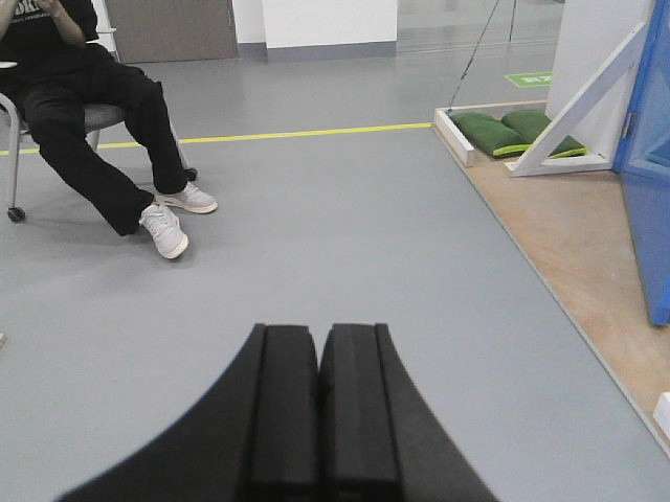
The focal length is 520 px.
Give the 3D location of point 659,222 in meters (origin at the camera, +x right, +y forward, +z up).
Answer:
(0.946, 1.468, 0.020)

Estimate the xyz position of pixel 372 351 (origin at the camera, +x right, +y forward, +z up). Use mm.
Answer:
(11, 121, -29)

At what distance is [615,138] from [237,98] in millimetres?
2065

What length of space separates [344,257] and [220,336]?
0.492 m

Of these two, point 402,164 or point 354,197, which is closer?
point 354,197

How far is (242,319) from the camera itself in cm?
146.3

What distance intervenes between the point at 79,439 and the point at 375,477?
127.0 centimetres

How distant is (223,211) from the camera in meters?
1.999

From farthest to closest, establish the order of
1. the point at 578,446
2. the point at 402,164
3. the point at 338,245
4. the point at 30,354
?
the point at 402,164 > the point at 338,245 > the point at 30,354 > the point at 578,446

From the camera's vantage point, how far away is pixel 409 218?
1.878m

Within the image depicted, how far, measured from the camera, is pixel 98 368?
4.367 feet

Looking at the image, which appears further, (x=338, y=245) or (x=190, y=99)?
(x=190, y=99)

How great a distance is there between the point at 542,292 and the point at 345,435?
153.7 cm

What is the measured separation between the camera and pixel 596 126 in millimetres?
2146

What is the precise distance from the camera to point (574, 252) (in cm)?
163.4

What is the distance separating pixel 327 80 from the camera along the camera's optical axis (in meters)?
3.420

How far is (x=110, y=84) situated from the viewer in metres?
1.733

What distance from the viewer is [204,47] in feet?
13.074

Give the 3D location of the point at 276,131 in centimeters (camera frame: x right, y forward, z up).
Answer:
(-24.1, 269.0, 50.9)

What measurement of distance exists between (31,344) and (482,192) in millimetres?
1582

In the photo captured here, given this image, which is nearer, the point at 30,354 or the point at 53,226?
the point at 30,354

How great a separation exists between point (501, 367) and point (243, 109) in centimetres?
222.3

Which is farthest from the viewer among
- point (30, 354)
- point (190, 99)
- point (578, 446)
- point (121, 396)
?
point (190, 99)
